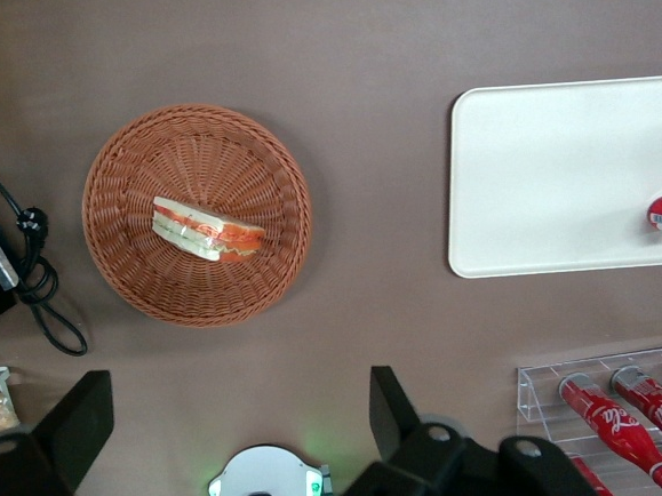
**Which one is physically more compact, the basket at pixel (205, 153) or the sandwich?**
The sandwich.

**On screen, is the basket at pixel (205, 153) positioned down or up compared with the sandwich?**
Up.

